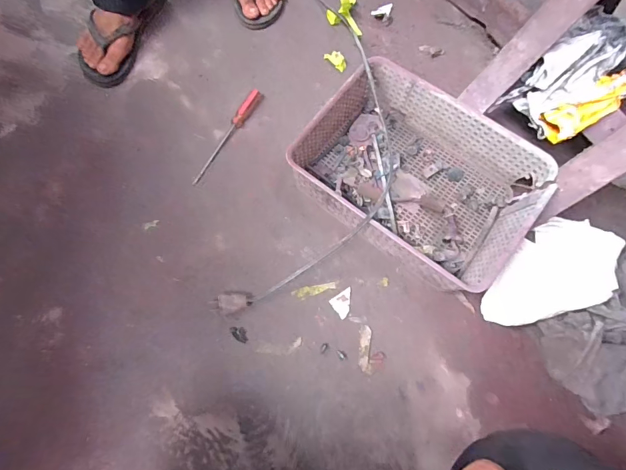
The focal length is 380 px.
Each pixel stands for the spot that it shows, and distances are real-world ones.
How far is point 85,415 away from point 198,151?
45.8 centimetres

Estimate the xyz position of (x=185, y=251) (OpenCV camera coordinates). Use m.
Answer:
(-0.215, 0.027, 0.618)

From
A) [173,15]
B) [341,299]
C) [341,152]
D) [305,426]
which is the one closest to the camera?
[305,426]

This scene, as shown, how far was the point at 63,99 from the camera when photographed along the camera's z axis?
693 mm

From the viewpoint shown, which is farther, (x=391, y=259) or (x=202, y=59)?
(x=202, y=59)

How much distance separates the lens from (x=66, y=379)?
1.804ft

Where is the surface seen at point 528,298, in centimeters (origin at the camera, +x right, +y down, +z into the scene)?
(33.9, 10.0, 62.1)

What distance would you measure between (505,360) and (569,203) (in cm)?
25.7

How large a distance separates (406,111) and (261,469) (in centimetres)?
62.9

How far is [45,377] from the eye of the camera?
0.55 m

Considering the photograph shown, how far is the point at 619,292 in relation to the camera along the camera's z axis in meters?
0.64

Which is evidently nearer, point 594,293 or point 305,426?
point 305,426

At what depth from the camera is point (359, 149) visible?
689 millimetres

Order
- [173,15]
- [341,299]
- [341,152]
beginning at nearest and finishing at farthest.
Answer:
[341,299], [341,152], [173,15]

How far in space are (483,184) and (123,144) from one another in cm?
65.3

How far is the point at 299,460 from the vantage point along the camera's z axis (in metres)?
0.53

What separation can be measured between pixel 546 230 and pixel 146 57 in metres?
0.81

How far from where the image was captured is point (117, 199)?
0.63 meters

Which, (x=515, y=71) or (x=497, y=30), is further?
(x=497, y=30)

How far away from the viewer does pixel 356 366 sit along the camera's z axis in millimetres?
578

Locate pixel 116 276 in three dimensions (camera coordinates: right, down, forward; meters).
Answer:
(-0.323, 0.067, 0.598)

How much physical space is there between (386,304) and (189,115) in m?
0.50

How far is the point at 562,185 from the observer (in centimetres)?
59.2
